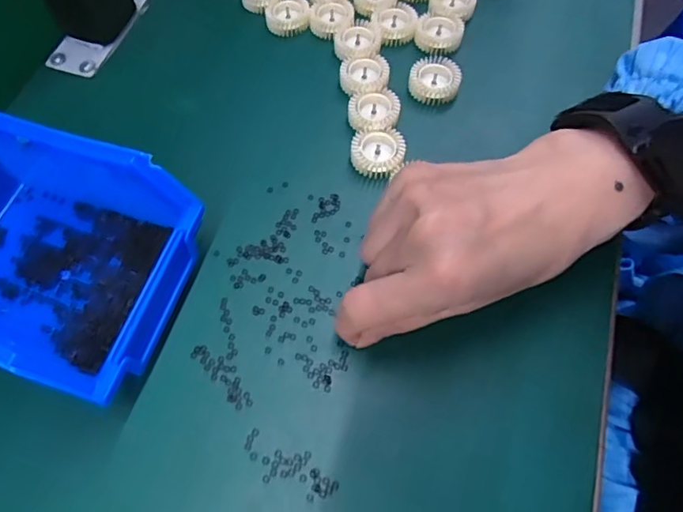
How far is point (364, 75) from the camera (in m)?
0.35
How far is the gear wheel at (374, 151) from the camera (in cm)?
32.3
